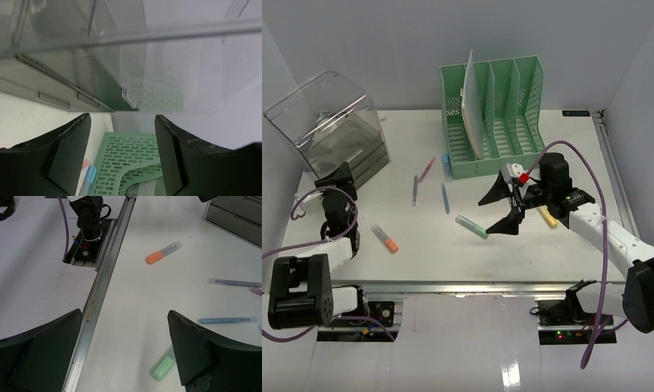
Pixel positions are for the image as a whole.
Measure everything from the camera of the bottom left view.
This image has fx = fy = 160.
the silver rail at <102, 290> along-axis distance ahead of gripper:
20.1 cm
lateral correction for the green marker at <163, 367>:
right
lateral move to align with the silver rail at <102, 290>:
7.1 cm to the left
